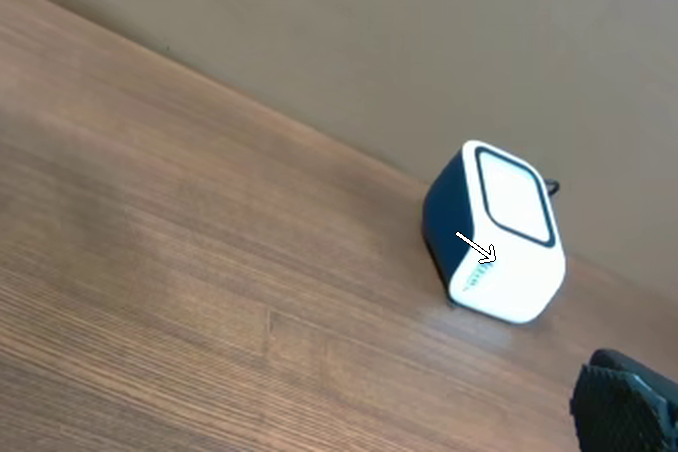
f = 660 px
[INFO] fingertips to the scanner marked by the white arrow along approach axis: 330 mm
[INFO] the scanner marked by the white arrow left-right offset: right 177 mm
